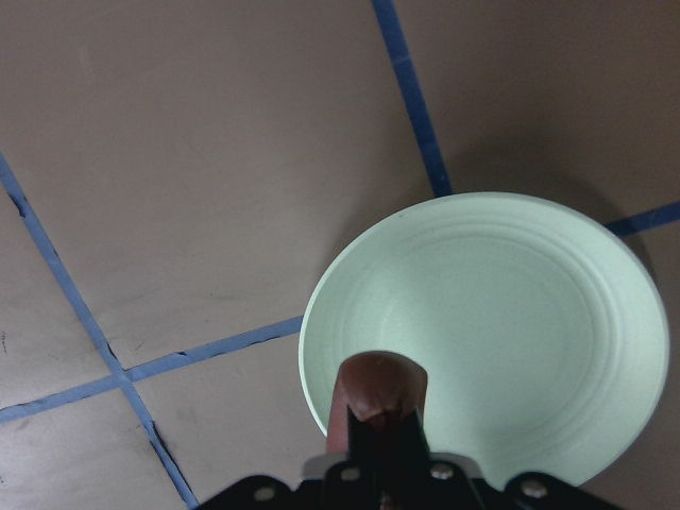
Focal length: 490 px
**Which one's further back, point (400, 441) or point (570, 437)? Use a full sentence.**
In this photo, of point (400, 441) and point (570, 437), the more distant one is point (570, 437).

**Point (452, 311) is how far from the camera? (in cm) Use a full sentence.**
In camera coordinates, point (452, 311) has a depth of 29 cm.

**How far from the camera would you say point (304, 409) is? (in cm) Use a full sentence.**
From the lens, point (304, 409) is about 33 cm away.

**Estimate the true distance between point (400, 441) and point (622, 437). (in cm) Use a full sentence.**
The distance of point (400, 441) from point (622, 437) is about 21 cm.

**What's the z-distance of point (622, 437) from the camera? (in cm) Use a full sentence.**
The distance between the lens and point (622, 437) is 28 cm.

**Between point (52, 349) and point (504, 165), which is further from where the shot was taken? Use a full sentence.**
Of the pair point (504, 165) and point (52, 349), the one farther out is point (52, 349).

